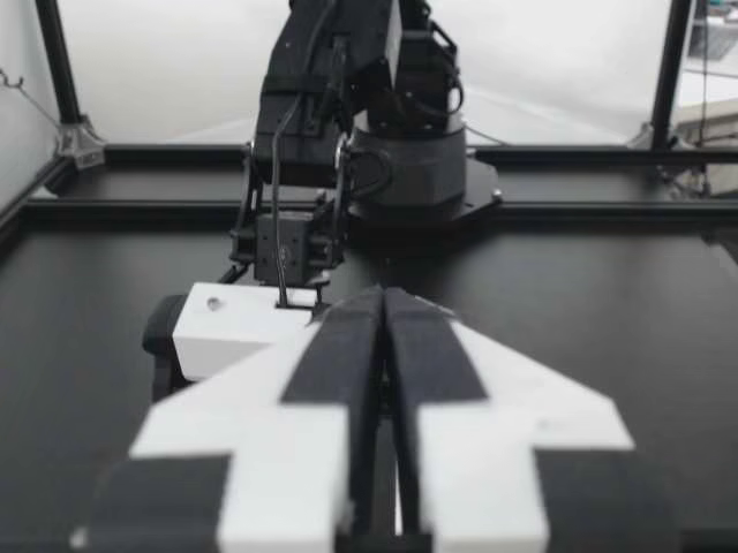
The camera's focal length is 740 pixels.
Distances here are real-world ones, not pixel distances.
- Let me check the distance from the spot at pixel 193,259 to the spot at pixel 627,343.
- 40.5cm
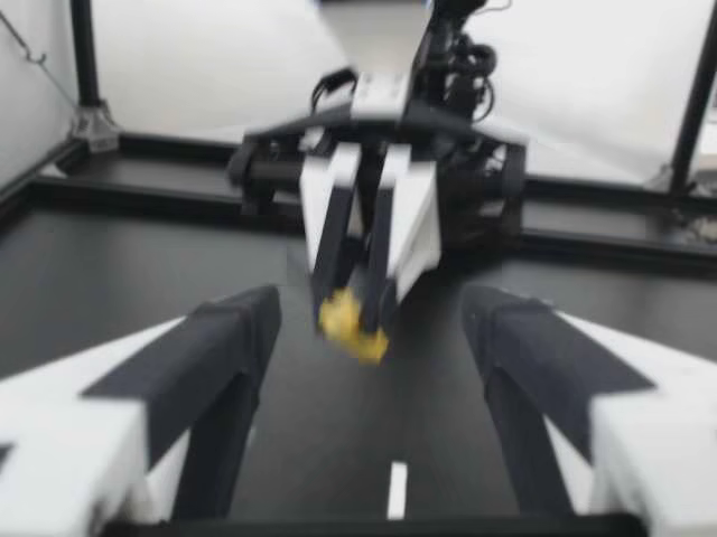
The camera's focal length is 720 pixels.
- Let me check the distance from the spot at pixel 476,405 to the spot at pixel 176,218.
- 38.8cm
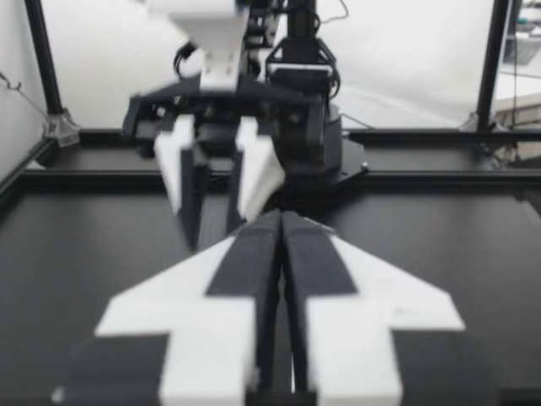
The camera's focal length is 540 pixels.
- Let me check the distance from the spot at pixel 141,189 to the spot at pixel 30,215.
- 15.0cm
